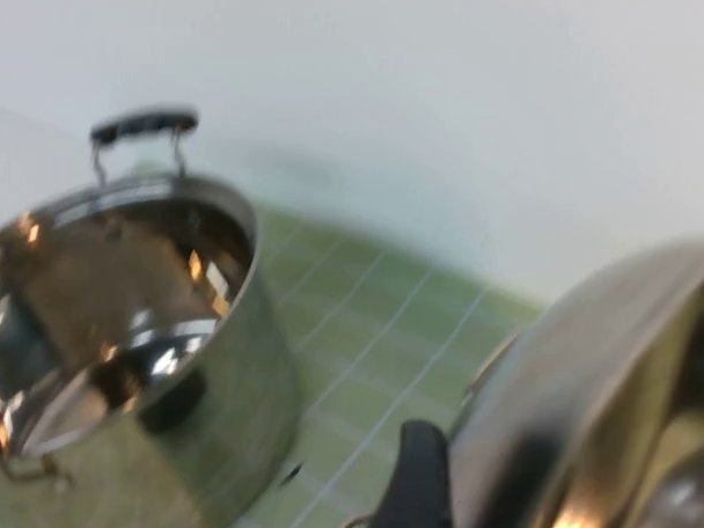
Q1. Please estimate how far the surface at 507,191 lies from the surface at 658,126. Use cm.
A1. 11.0 centimeters

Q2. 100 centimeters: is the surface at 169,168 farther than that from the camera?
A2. nope

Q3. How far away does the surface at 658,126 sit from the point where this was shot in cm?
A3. 34.4 centimeters

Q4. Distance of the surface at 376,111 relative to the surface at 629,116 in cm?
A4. 17.4 centimeters

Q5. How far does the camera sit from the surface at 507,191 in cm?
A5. 43.9 centimeters

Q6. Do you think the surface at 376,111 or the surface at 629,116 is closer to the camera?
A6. the surface at 629,116

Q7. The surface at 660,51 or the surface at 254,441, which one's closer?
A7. the surface at 660,51

